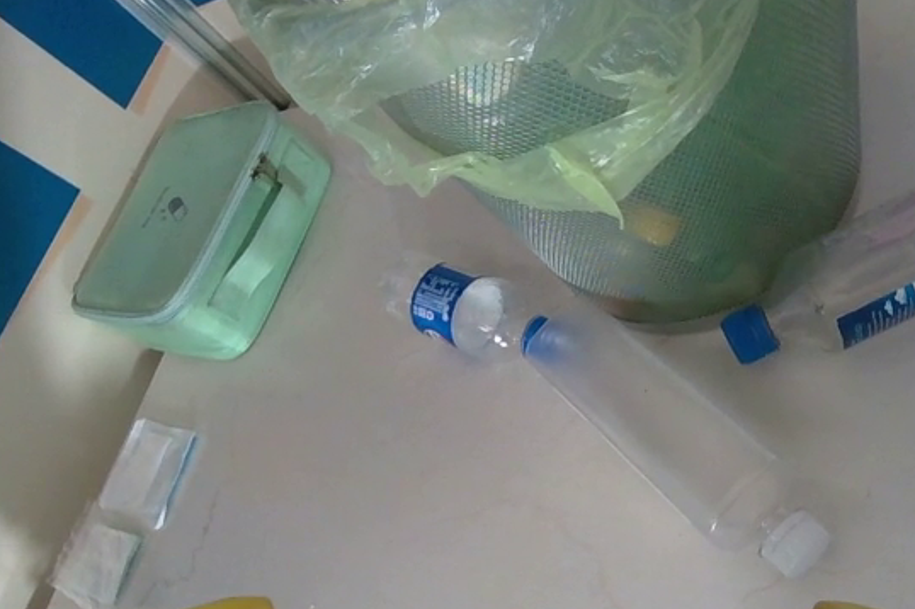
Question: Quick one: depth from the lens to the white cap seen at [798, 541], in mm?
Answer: Approximately 319 mm.

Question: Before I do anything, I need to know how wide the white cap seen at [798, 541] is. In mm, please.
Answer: It measures about 29 mm.

